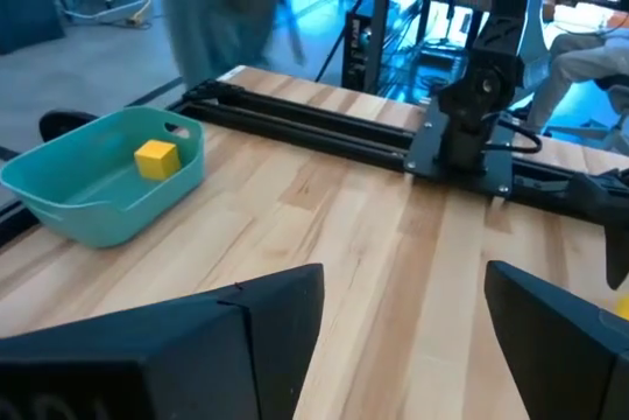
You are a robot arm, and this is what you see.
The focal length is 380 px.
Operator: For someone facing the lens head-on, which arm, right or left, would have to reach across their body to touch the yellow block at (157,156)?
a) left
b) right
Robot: a) left
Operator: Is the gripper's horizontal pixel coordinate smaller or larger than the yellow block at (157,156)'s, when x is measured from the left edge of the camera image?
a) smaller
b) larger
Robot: b) larger
